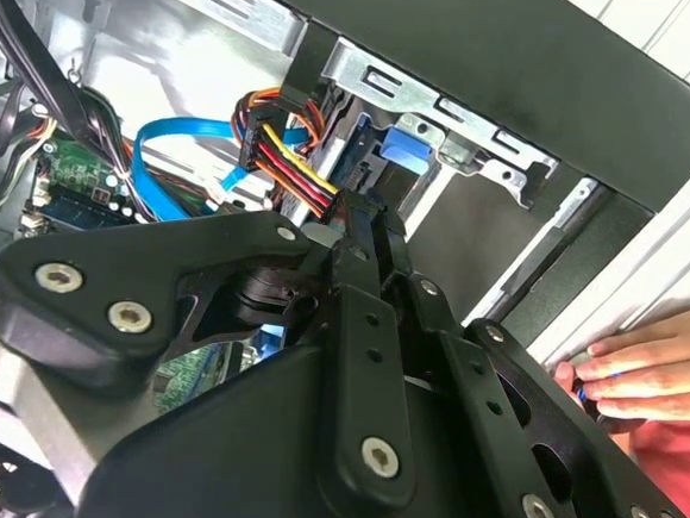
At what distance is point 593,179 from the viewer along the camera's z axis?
0.519 ft

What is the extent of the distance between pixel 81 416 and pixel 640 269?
0.432 m

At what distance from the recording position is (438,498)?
7.3 cm

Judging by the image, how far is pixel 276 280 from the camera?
0.112 meters

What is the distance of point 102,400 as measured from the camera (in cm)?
6.9

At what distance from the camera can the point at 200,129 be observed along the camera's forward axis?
19.3 cm

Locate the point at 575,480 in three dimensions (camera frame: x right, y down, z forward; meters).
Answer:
(0.045, 0.044, 0.094)

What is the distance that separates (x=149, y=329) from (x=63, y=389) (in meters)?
0.014

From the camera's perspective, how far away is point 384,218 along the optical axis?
6.04 inches

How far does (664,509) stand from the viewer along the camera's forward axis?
0.291 feet

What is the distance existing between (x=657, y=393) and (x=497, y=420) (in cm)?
37.5

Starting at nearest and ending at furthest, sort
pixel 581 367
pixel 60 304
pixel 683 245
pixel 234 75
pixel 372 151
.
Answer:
pixel 60 304 < pixel 372 151 < pixel 234 75 < pixel 683 245 < pixel 581 367

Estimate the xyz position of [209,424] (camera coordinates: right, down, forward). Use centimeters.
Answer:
(-1.9, 2.3, 6.7)

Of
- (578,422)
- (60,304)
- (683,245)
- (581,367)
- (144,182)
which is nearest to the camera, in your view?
(60,304)

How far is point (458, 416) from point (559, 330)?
1.250 ft

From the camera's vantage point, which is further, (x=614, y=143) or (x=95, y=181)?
(x=95, y=181)

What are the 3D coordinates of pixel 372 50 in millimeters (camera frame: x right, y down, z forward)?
(8, -59, 132)

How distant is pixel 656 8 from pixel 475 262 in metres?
0.211

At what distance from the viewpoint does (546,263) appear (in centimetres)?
17.3

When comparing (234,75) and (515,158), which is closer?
(515,158)

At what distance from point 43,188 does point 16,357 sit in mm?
293

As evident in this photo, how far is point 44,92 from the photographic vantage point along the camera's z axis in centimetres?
17.9

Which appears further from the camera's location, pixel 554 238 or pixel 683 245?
pixel 683 245
